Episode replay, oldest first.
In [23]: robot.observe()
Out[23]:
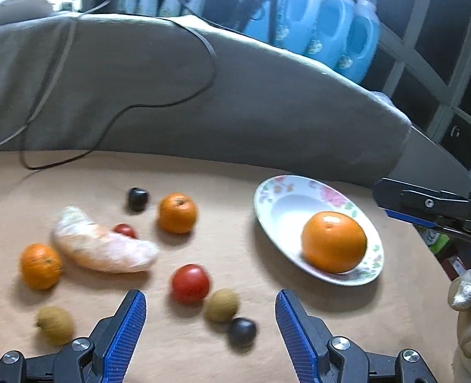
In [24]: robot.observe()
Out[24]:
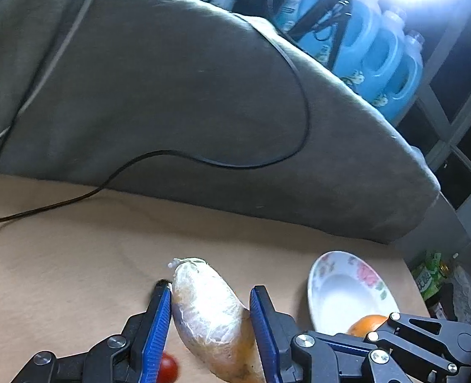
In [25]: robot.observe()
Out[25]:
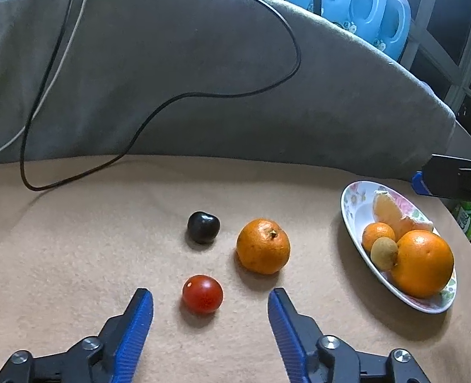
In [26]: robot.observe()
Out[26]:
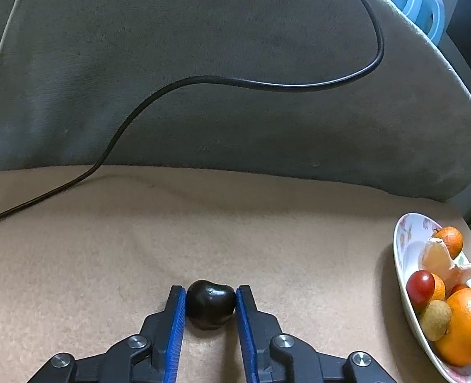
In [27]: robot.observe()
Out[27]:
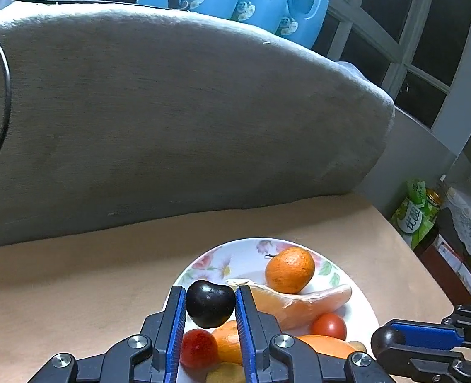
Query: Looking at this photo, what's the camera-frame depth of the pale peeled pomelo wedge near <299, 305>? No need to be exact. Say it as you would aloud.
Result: one hundred sixty-eight millimetres
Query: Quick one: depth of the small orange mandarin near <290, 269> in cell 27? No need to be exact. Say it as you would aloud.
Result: one hundred seventy-seven millimetres
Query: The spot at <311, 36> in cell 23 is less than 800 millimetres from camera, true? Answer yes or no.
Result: yes
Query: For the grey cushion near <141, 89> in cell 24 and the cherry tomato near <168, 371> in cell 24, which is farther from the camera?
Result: the grey cushion
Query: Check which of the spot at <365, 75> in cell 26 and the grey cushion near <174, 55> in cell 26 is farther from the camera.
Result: the grey cushion near <174, 55> in cell 26
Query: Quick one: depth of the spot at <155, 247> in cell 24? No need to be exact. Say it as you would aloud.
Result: two hundred ten millimetres
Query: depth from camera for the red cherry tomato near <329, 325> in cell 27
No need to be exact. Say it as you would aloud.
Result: one hundred sixty-seven millimetres
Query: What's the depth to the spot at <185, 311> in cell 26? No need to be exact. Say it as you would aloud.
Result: one hundred eleven millimetres
